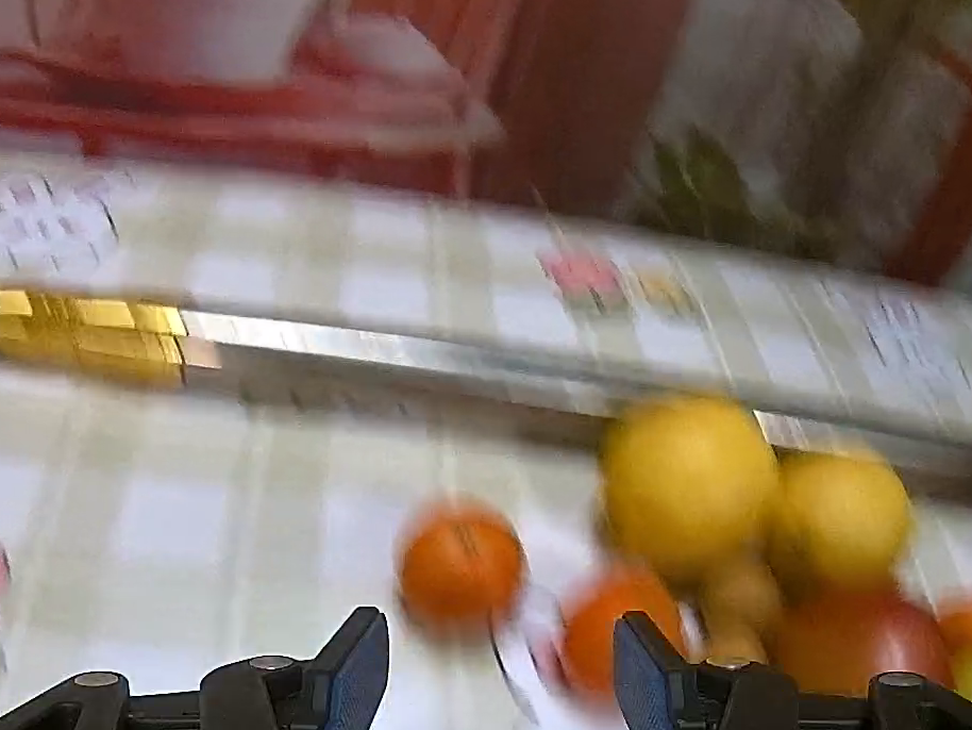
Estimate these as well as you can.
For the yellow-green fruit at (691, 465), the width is 6.0 cm.
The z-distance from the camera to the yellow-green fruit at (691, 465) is 24.0 cm.
